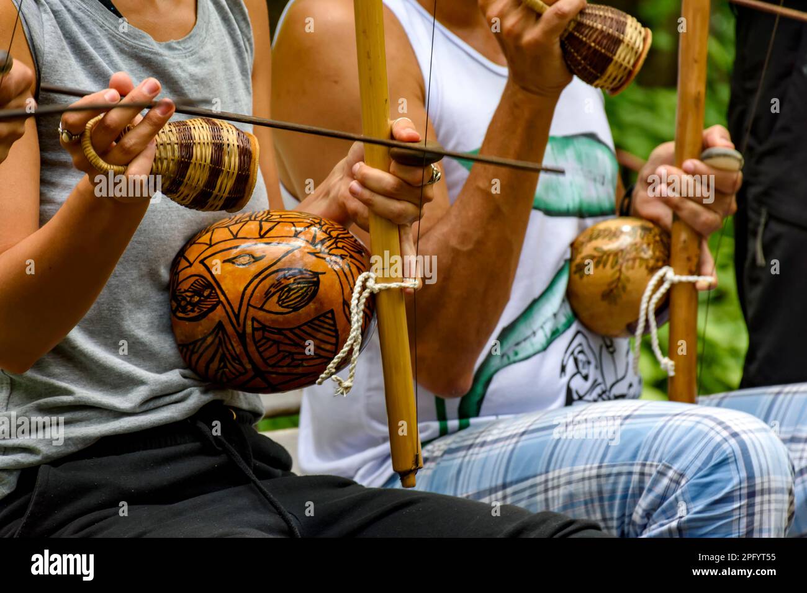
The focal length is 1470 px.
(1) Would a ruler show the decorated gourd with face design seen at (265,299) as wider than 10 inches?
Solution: No.
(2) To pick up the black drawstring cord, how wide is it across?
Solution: 0.2 inches.
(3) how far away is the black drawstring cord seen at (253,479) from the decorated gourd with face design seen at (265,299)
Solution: 5.2 inches.
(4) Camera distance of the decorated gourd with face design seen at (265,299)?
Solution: 40.9 inches.
